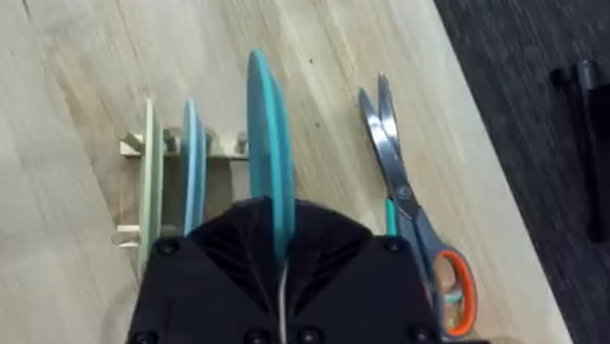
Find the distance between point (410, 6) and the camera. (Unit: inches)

15.8

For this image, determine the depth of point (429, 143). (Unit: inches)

15.6

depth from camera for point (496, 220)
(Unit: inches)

15.9

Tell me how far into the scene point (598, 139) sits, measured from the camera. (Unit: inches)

53.9

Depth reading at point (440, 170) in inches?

15.6

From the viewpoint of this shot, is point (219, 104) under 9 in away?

no

